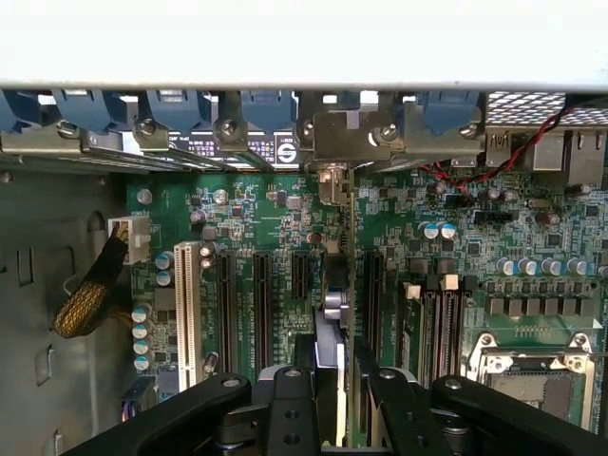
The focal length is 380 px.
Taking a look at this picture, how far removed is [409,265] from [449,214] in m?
0.036

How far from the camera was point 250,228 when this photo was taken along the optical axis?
0.207 meters

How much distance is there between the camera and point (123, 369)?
21.0 centimetres

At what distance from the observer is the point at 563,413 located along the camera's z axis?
0.220m

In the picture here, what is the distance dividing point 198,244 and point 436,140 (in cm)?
14.5

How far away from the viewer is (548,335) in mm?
215

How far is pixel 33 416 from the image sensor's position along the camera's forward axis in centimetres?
14.5

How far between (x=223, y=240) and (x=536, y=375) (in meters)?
0.197

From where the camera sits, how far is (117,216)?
0.208 meters

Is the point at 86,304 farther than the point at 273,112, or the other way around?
the point at 86,304

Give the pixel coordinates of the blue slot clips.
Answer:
(271,107)

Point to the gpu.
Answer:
[344, 285]

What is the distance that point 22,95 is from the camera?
8.3cm

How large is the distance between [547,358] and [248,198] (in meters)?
0.195

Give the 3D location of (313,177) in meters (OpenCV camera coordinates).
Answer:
(0.005, -0.030, 0.205)

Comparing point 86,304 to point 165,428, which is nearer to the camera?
point 165,428

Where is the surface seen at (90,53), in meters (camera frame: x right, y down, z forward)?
(-0.029, -0.025, 0.051)

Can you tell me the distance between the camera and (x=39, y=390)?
0.148m

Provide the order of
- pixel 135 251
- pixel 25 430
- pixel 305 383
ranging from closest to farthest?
pixel 305 383 → pixel 25 430 → pixel 135 251
